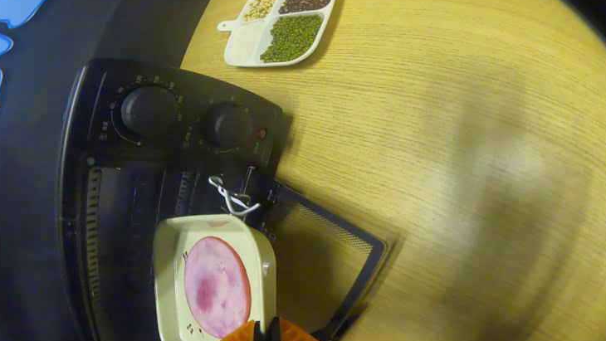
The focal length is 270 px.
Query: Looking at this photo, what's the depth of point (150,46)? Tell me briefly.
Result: Point (150,46) is at a depth of 396 millimetres.
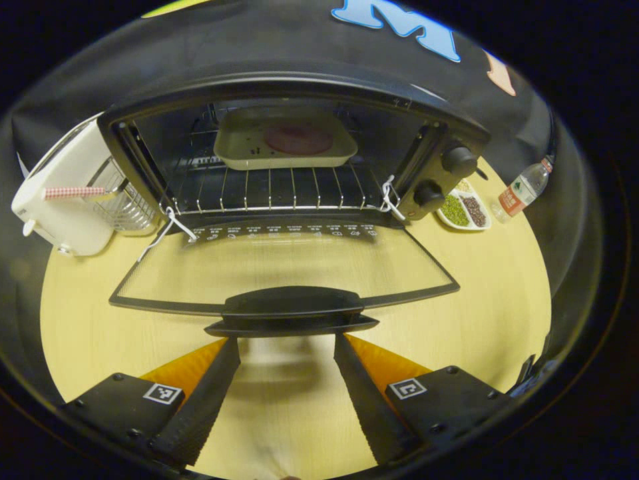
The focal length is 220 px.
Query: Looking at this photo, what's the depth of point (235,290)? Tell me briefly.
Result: Point (235,290) is at a depth of 204 millimetres.
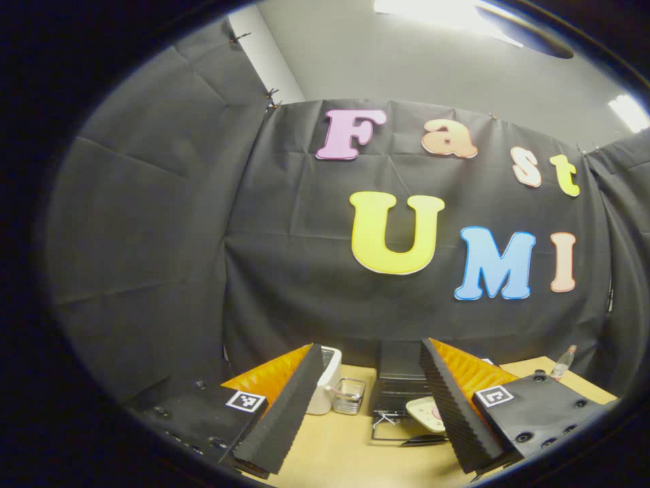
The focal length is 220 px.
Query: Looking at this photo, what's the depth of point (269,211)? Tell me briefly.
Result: Point (269,211) is at a depth of 868 millimetres.
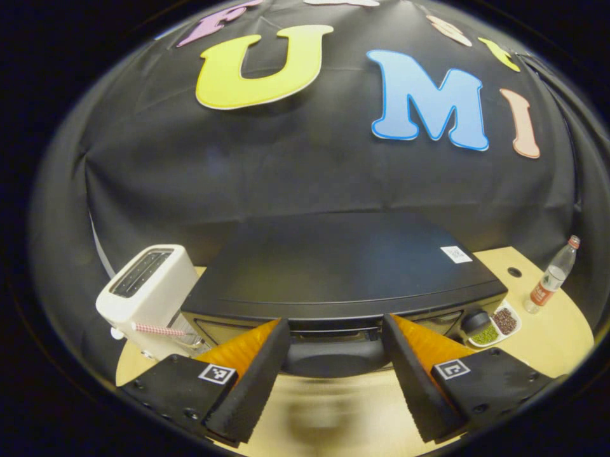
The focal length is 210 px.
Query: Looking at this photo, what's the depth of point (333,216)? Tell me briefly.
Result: Point (333,216) is at a depth of 357 millimetres.
